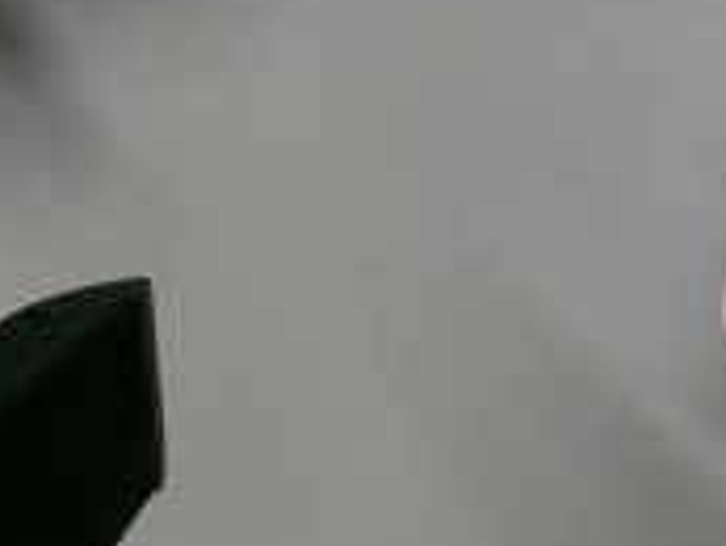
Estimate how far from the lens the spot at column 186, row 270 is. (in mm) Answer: 275
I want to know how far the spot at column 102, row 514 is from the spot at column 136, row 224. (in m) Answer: 0.216
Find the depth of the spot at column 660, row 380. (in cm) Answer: 20.1
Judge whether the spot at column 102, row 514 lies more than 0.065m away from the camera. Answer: yes
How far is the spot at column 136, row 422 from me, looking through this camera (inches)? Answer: 3.6
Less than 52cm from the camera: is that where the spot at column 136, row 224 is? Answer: yes
